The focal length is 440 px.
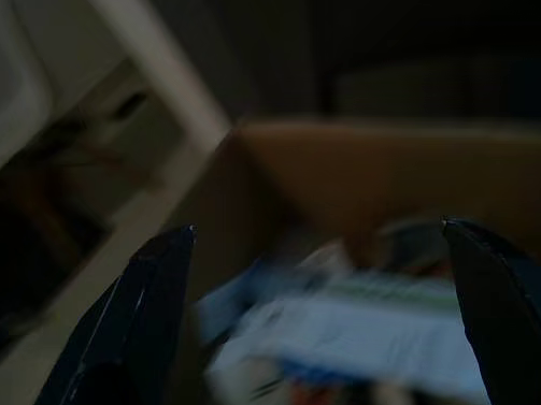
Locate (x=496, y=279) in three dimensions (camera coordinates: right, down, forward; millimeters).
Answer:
(44, 15, 85)

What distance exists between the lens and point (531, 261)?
8.4cm

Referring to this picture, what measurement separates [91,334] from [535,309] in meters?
0.074

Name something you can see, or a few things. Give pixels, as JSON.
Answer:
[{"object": "blurred white paper label", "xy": [369, 331]}]

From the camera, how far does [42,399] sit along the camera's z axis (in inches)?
2.63

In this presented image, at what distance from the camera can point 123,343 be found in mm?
72

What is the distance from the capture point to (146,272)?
0.283 feet

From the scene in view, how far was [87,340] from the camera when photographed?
2.87 inches

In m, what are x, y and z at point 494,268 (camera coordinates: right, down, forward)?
(0.045, 0.013, 0.086)

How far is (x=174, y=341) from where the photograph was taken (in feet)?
0.309

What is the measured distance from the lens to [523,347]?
0.075 metres

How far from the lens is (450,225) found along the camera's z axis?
10.6 cm
